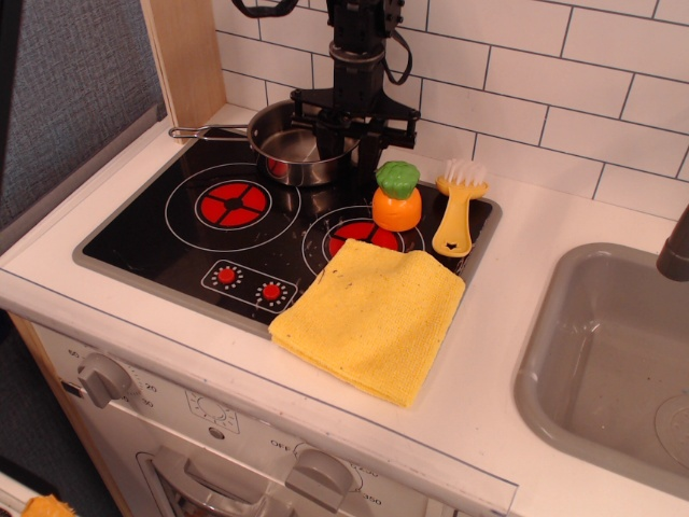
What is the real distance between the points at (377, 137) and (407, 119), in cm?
2.7
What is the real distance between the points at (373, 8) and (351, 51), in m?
0.03
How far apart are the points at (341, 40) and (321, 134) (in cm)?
7.9
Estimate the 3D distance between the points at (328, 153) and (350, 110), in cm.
4.4
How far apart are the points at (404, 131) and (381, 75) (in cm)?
4.7
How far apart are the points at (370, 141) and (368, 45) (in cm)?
7.6
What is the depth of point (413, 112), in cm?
49.8
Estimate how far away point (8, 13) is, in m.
0.17
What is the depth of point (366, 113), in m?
0.49
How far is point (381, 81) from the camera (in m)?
0.52
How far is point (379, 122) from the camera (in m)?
0.51
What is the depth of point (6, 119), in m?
0.18
